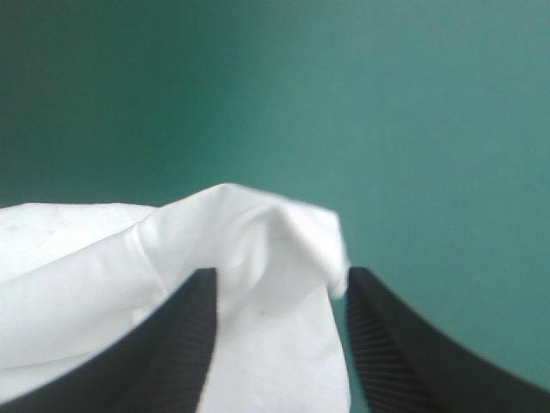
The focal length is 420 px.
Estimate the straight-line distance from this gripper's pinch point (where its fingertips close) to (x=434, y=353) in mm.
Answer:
53

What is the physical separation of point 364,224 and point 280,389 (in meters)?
0.097

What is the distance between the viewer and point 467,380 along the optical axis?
2.66 inches

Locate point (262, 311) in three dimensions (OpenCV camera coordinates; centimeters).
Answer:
(-0.6, 6.6, 22.6)

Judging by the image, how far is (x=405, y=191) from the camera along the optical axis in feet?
0.807

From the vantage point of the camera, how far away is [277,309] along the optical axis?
0.744ft

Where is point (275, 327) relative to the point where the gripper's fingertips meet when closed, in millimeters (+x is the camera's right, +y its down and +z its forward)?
(-1, 42, 103)

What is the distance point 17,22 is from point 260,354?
0.845 ft

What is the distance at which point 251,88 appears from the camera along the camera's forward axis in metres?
0.265

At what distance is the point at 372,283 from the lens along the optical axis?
106mm

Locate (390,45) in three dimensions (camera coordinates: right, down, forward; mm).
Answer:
(74, -90, 272)

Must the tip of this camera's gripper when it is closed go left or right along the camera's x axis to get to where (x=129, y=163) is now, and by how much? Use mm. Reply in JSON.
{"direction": "left", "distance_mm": 86}

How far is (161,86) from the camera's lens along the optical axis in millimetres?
266

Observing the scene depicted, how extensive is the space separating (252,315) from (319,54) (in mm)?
164

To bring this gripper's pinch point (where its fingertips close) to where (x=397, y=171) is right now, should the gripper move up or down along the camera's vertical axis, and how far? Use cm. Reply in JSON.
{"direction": "up", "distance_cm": 4.1}

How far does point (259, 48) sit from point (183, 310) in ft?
0.703

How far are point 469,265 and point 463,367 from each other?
0.179 meters

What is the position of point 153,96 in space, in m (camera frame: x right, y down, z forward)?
(-0.075, -0.055, 0.264)

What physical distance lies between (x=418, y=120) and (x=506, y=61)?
2.76 inches

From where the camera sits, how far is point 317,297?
0.229m

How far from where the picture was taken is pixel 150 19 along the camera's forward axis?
281 millimetres

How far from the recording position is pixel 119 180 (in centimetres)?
24.7
